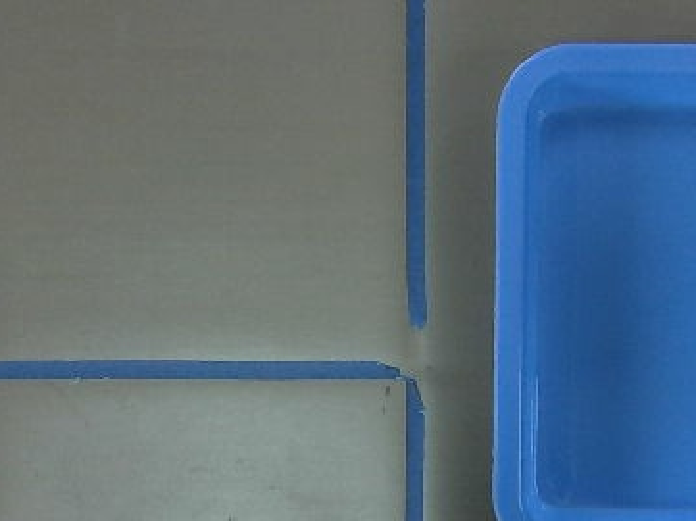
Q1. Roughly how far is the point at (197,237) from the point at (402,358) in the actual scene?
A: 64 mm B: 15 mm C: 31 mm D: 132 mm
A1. D: 132 mm

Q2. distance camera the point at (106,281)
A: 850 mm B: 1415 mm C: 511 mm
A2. C: 511 mm

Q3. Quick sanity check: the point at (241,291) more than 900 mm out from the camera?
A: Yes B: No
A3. B: No

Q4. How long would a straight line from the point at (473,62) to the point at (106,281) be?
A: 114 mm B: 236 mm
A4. B: 236 mm

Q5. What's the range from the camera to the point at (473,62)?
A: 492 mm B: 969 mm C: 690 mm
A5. A: 492 mm

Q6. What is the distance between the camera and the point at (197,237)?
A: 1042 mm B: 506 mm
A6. B: 506 mm

